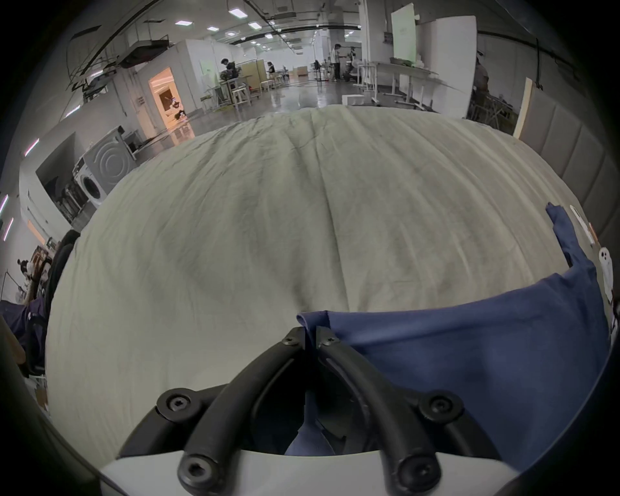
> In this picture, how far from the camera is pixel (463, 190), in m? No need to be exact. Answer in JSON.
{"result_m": 0.17}
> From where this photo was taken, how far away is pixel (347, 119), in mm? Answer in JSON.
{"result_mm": 340}
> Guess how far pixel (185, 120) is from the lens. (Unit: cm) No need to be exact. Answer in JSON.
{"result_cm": 407}
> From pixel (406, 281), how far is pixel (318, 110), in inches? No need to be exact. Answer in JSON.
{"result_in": 19}
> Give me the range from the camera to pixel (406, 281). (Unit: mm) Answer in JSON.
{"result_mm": 121}
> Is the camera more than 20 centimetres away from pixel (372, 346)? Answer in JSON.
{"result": false}
